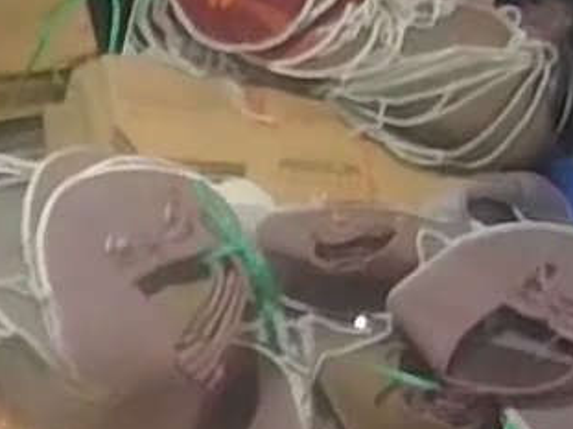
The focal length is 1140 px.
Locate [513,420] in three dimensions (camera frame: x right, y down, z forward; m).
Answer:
(0.153, 0.139, 0.789)

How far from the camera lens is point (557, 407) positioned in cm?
79.3

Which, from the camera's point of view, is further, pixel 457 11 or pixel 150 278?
pixel 457 11

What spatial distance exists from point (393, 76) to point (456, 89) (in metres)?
0.069

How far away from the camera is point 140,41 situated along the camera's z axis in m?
1.261

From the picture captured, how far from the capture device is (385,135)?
1137 mm

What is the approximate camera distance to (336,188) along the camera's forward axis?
109.0 centimetres

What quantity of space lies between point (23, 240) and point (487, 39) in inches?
24.07

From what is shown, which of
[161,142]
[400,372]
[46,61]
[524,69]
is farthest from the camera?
[46,61]

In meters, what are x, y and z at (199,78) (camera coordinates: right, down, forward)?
(-0.091, -0.143, 1.188)

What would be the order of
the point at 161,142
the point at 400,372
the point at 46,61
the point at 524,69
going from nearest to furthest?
the point at 400,372, the point at 161,142, the point at 524,69, the point at 46,61

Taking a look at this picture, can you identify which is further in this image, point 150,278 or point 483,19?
point 483,19

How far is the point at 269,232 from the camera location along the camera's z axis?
0.900 metres

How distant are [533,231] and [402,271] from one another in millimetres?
140

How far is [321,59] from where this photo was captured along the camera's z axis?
119.0cm

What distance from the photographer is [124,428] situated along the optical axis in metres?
0.795

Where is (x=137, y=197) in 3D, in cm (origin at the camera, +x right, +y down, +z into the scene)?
(-11.1, -1.2, 84.4)

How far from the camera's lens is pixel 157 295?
801 millimetres

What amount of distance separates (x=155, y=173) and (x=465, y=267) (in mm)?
241

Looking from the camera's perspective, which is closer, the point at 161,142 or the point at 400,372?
the point at 400,372

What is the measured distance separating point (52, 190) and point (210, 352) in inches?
7.45

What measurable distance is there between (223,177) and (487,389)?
0.334 m

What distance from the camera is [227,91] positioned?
1.177 meters
